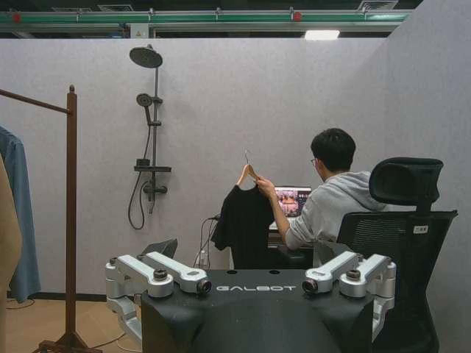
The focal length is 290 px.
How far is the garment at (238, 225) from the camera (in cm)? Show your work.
Physical size ~ 24.8 cm
Edges: (217, 223), (268, 230)
Apparent size = sqrt((268 - 217)**2 + (230 - 223)**2) = 51 px
Distance = focal length * physical size / apparent size = 290 * 24.8 / 51 = 141.0 cm
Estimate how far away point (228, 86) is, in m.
2.339
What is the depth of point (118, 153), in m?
2.389
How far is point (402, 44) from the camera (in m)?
2.036
